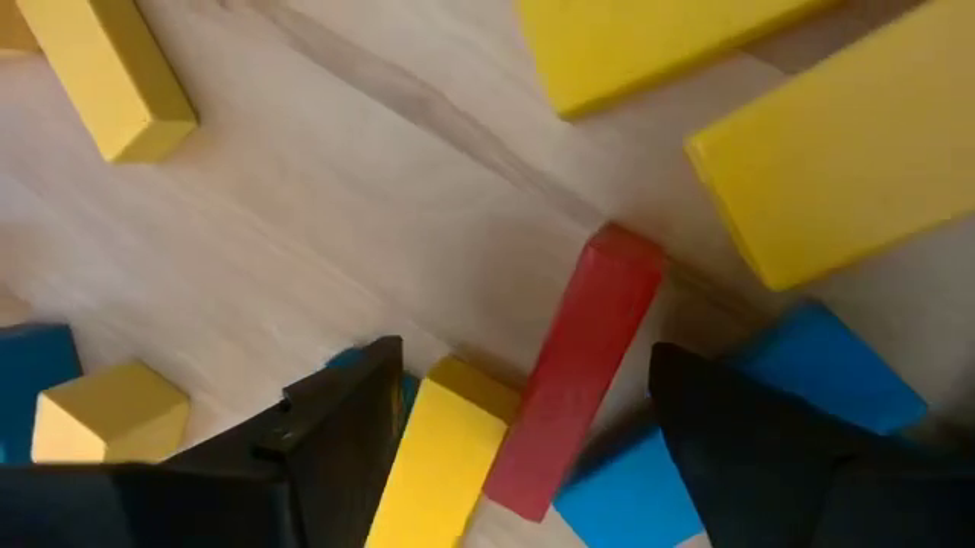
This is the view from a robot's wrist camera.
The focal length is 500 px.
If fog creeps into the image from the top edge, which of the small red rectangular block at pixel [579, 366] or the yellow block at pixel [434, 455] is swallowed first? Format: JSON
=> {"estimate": "the small red rectangular block"}
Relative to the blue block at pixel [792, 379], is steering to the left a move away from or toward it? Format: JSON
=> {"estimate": "away from"}
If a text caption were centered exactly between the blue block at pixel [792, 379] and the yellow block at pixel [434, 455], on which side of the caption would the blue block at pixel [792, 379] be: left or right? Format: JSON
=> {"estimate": "right"}
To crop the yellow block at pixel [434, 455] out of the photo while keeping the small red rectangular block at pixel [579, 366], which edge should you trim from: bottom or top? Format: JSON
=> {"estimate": "bottom"}
